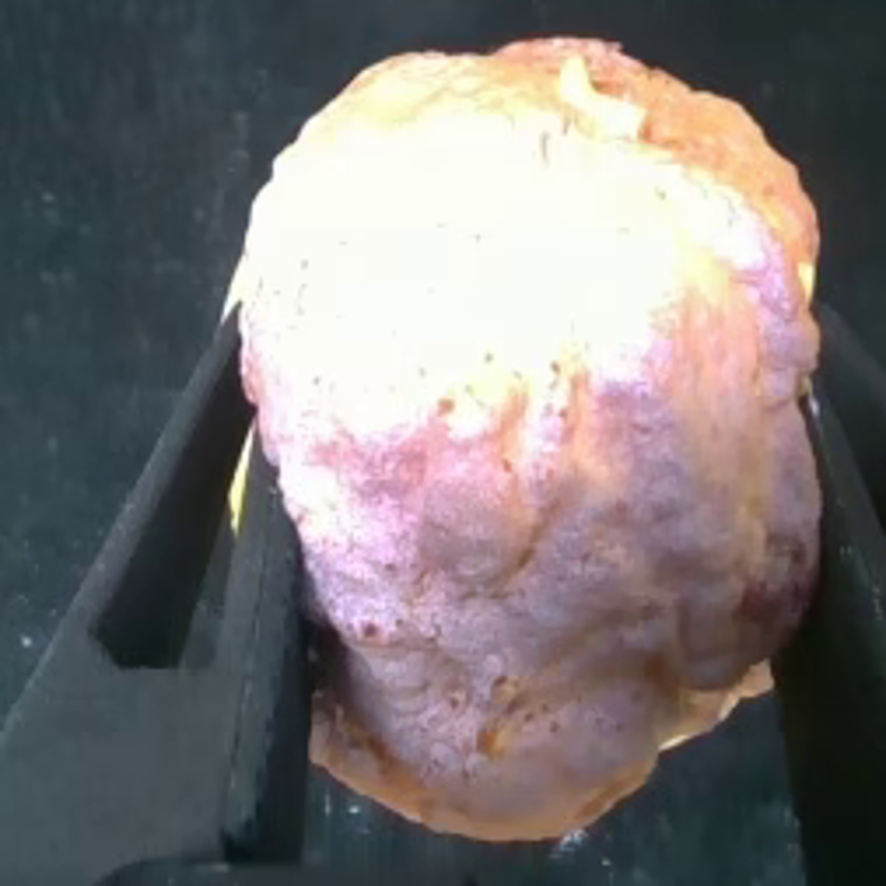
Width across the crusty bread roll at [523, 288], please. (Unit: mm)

49 mm

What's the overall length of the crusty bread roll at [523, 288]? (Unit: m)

0.079 m

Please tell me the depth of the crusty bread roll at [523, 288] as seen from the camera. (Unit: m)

0.097 m

